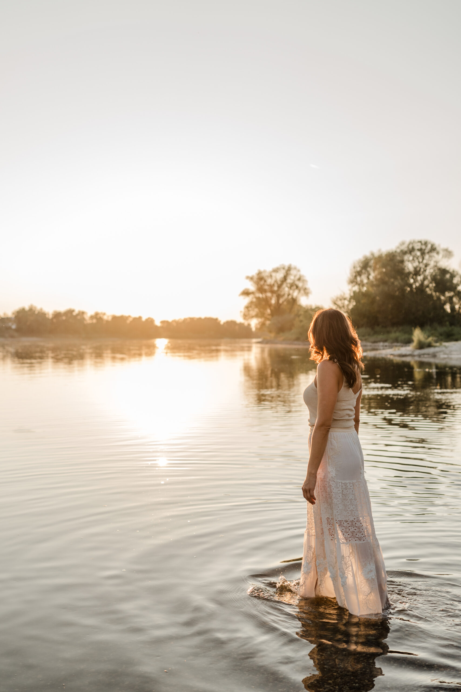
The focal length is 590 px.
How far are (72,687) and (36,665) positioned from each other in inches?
15.1

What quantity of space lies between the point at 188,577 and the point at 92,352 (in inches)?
2493

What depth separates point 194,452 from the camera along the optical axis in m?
11.1

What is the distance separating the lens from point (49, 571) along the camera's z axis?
530 cm

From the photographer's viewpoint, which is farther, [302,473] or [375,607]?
[302,473]

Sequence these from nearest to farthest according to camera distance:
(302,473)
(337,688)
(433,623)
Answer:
1. (337,688)
2. (433,623)
3. (302,473)

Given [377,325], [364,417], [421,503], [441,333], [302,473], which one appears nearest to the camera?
[421,503]

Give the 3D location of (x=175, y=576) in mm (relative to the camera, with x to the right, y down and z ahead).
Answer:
(-480, 2028, 5156)

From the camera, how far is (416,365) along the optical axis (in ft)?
118

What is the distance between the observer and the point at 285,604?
4504 millimetres

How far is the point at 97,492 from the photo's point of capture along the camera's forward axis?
26.6 ft

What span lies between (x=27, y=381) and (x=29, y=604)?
2227 centimetres

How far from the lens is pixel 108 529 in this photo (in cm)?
652

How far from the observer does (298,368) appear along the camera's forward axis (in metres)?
35.8

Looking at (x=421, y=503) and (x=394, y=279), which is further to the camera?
(x=394, y=279)

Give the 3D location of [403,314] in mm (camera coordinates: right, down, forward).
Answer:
(20642, -3752, 69875)

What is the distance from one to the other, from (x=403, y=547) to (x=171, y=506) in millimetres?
2939

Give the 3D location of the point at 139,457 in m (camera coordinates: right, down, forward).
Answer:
(-1.65, 2.02, 10.61)

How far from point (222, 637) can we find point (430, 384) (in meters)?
21.3

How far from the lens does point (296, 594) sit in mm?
4672

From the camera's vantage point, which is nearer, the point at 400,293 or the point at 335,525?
the point at 335,525

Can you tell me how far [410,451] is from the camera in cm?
1096

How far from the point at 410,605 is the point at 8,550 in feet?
12.5
